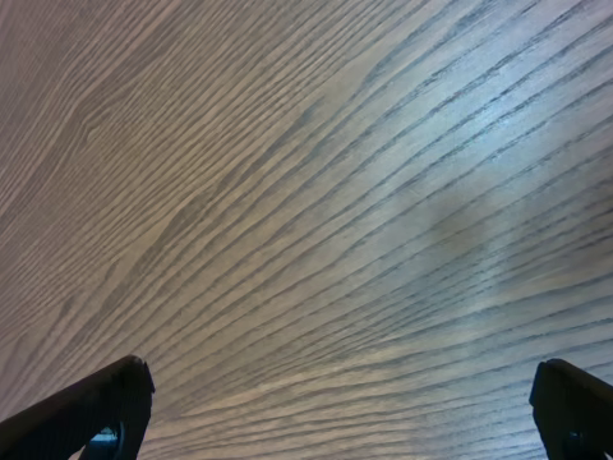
Input: Depth of point column 144, row 137 from the viewer?
Options: 269 millimetres | 134 millimetres | 95 millimetres | 190 millimetres
Output: 269 millimetres
Input: Tell me by how much point column 609, row 330 is farther from the camera than point column 561, row 383.
Options: 78 millimetres | 138 millimetres | 25 millimetres | 44 millimetres
Output: 78 millimetres
Input: How far off is point column 576, row 386 from whoever took this picture?
Options: 35 millimetres | 74 millimetres | 16 millimetres
Output: 74 millimetres
Input: which one is more distant point column 114, row 237 or point column 595, row 272
Options: point column 595, row 272 | point column 114, row 237
Output: point column 114, row 237
Input: At what distance from the camera does point column 244, row 134 appear?
Options: 68 millimetres | 125 millimetres | 230 millimetres
Output: 230 millimetres
Input: Point column 595, row 272 and point column 114, row 237: distance?
Options: 35 millimetres | 71 millimetres | 144 millimetres | 292 millimetres
Output: 292 millimetres
